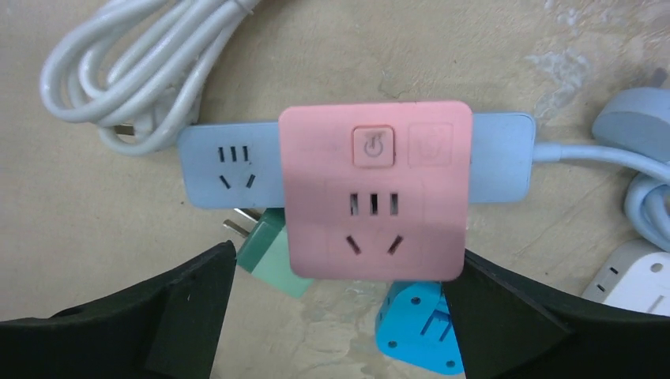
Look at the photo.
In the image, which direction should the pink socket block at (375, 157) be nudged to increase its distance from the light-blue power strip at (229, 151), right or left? right
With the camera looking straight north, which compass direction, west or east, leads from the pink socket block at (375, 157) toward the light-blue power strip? west
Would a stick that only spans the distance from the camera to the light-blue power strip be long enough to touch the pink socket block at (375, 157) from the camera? yes
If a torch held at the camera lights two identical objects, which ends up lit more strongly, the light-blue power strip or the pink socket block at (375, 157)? the pink socket block
